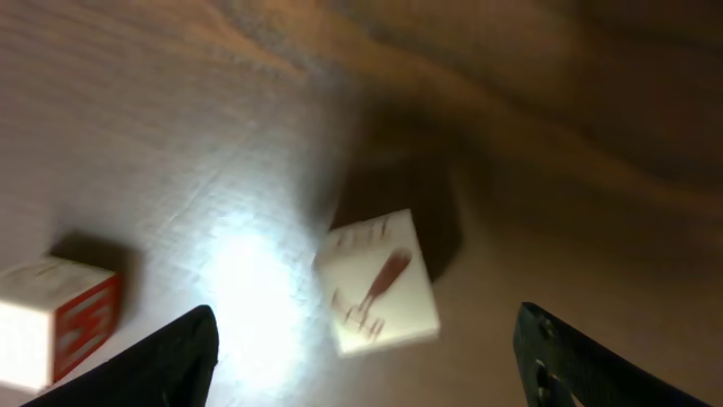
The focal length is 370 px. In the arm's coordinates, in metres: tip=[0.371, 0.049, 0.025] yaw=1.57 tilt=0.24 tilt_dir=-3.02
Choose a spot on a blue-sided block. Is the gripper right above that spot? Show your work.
Blue-sided block: at (376, 293)
Going straight down, the gripper lands at: (358, 319)
Gap right in the picture ≈ 0.005 m
Gap up in the picture ≈ 0.008 m
Picture right, in the arm's axes = (cos(yaw), sin(yaw)) = (cos(1.57), sin(1.57)) = (0.001, 1.000)
Picture up, in the arm's axes = (-sin(yaw), cos(yaw)) = (-1.000, 0.001)
Move = gap right × picture right + gap up × picture up = 0.005 × (0.001, 1.000) + 0.008 × (-1.000, 0.001) = (-0.008, 0.005) m
New position = tip + move = (0.371, 0.049) + (-0.008, 0.005) = (0.363, 0.054) m
Length of the move = √((-0.008)² + 0.005²) = 0.009 m
Lined up (within 0.02 m)? 0.009 < 0.02, so yes
